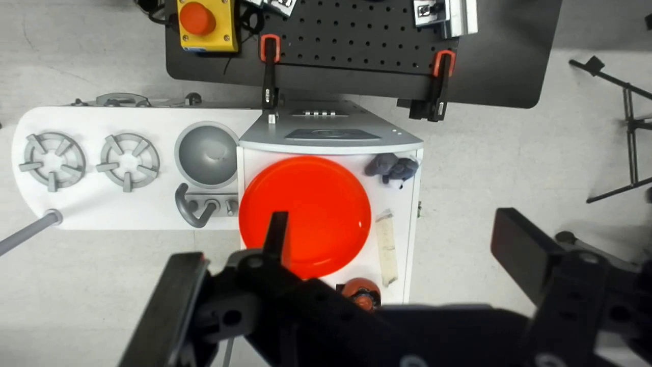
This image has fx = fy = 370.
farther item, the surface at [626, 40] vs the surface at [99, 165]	the surface at [626, 40]
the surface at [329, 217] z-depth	53.2 cm
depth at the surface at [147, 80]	124.6 cm
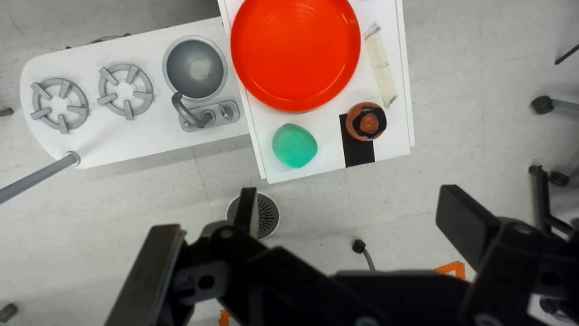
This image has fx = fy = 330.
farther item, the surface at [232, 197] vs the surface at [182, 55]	the surface at [232, 197]
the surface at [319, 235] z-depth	149.5 cm
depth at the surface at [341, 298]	7.6 cm
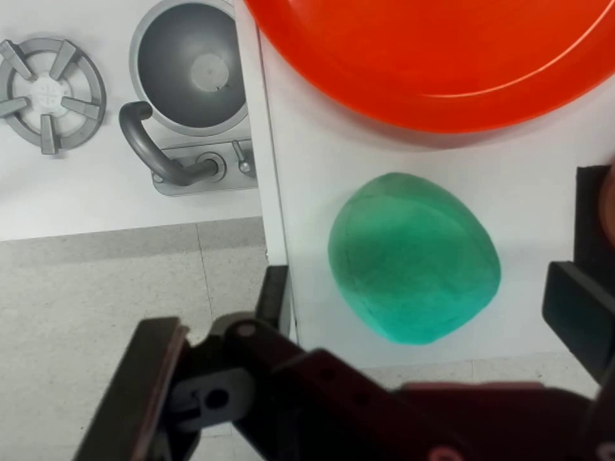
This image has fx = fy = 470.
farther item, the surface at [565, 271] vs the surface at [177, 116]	the surface at [177, 116]
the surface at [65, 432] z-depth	121.9 cm
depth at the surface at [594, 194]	20.0 cm
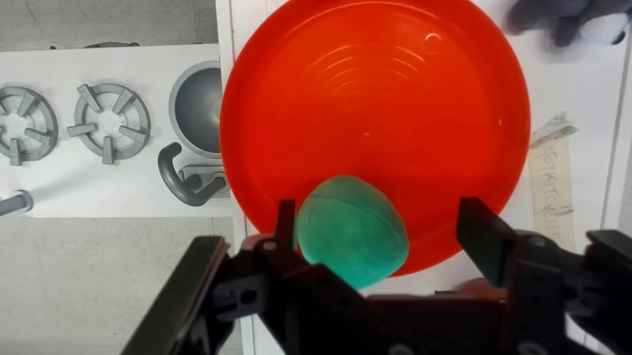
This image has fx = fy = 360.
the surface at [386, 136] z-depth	23.2 cm
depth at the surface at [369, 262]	18.5 cm
